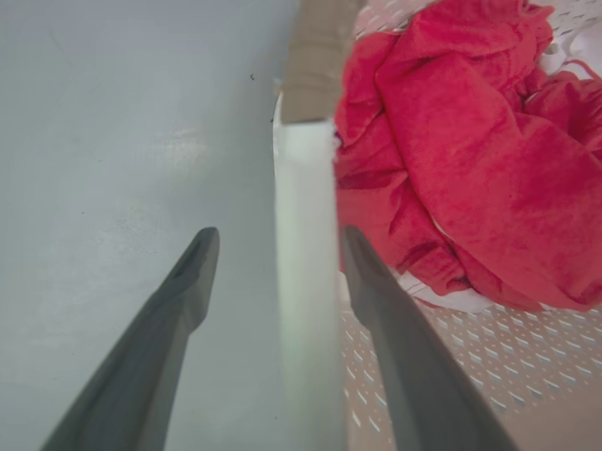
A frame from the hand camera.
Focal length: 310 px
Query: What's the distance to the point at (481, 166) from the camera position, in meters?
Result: The camera is 0.203 meters from the point at (481, 166).
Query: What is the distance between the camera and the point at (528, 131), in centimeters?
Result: About 19.5 centimeters from the camera.
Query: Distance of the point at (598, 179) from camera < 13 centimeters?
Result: Nope
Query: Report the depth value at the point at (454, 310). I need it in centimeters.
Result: Close to 25.1 centimeters.
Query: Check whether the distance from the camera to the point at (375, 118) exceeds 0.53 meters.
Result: Nope
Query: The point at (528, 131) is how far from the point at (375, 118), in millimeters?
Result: Roughly 95 millimeters.
